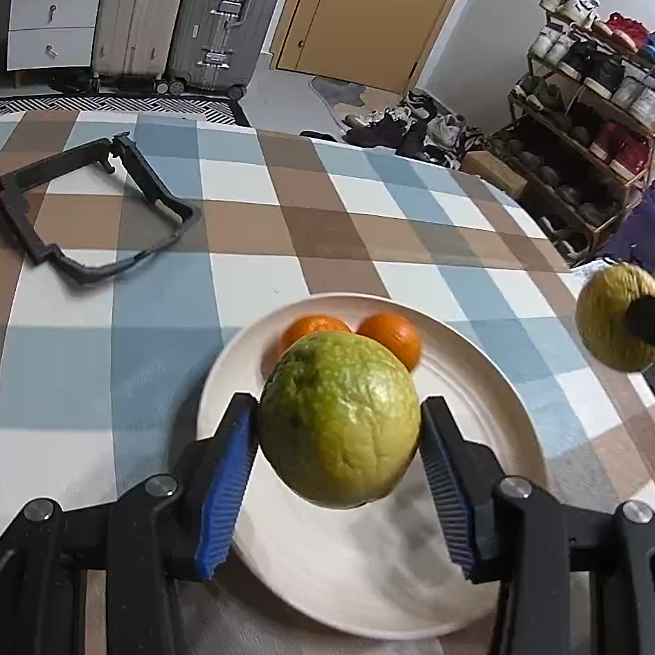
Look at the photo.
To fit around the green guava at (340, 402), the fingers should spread 43 mm.
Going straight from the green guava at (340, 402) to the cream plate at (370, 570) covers 127 mm.
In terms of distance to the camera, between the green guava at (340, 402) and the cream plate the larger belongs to the cream plate.
